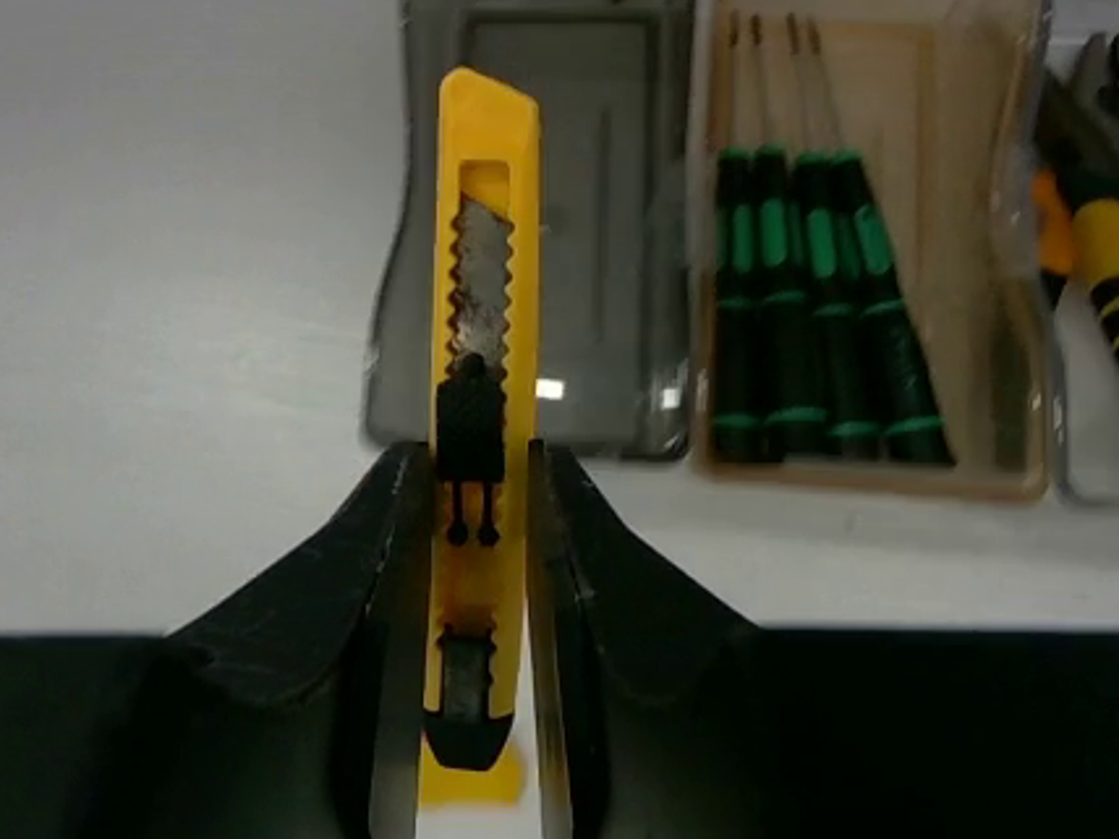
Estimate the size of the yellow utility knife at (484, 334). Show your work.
Physical size ~ 8.8 cm
Edges: (474, 770), (491, 82)
Apparent size = sqrt((491 - 474)**2 + (770 - 82)**2) = 688 px
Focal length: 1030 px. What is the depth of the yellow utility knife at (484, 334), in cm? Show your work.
Distance from the camera = focal length * physical size / apparent size = 1030 * 8.8 / 688 = 13.2 cm
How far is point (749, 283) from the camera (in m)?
0.30
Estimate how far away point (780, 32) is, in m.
0.33
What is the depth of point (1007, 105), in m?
0.27
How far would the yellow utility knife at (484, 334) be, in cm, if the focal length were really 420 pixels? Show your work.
Distance from the camera = focal length * physical size / apparent size = 420 * 8.8 / 688 = 5.4 cm
